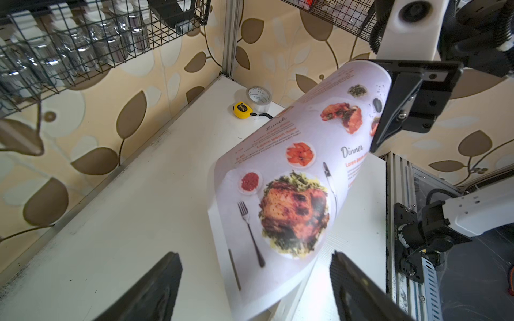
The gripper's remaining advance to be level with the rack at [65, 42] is 10.2 centimeters.
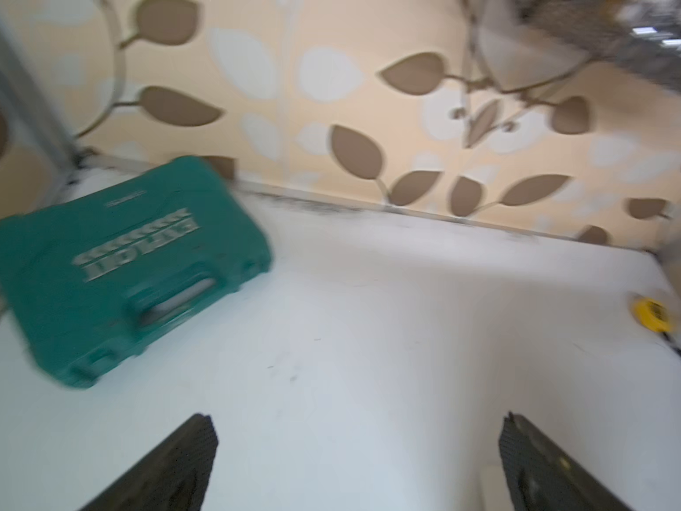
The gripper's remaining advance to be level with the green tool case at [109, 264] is 22.3 centimeters.
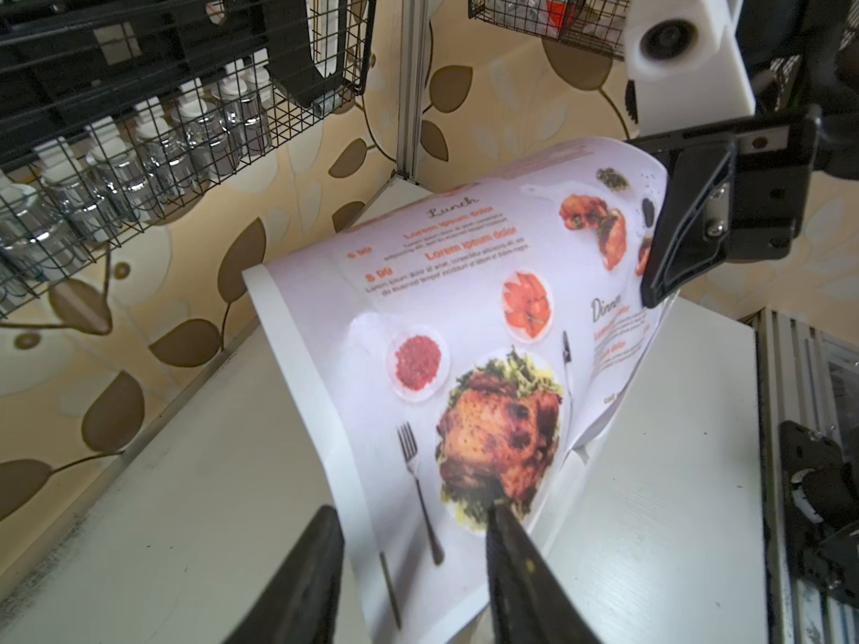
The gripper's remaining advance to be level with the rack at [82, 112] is 11.5 centimeters.
